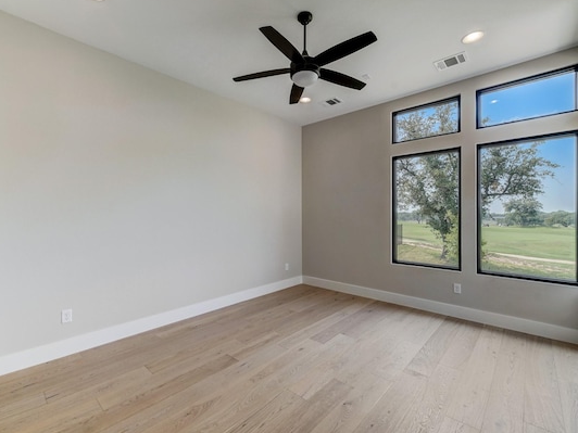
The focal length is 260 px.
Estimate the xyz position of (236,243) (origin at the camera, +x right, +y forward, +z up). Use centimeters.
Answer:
(-83, 410, -42)

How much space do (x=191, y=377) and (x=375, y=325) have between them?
2.18m

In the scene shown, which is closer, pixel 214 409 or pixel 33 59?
pixel 214 409

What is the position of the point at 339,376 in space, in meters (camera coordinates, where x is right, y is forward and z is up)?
(0.43, 2.28, -1.37)

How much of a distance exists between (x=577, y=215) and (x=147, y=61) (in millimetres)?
4946

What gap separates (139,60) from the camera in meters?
2.94

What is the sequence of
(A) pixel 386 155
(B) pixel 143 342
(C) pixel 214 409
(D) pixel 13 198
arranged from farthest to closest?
1. (A) pixel 386 155
2. (B) pixel 143 342
3. (D) pixel 13 198
4. (C) pixel 214 409

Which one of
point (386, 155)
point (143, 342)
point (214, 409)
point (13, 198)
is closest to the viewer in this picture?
point (214, 409)

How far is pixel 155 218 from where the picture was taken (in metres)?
3.19

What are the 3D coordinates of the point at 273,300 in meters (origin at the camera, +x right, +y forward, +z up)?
(-0.26, 4.22, -1.33)

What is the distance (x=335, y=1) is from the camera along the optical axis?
2.16m

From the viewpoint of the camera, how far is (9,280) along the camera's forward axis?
2250 mm

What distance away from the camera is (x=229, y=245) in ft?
13.1

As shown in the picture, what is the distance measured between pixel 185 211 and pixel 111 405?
2138 millimetres

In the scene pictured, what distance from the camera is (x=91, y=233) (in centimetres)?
269

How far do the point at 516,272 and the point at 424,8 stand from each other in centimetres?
303

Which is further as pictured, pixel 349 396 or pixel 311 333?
pixel 311 333

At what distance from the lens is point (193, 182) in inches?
140

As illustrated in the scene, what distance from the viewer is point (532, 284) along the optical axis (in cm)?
304

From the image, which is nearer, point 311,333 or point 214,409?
point 214,409

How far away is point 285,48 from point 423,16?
127 cm

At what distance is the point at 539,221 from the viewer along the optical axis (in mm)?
3059

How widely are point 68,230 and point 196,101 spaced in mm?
2171
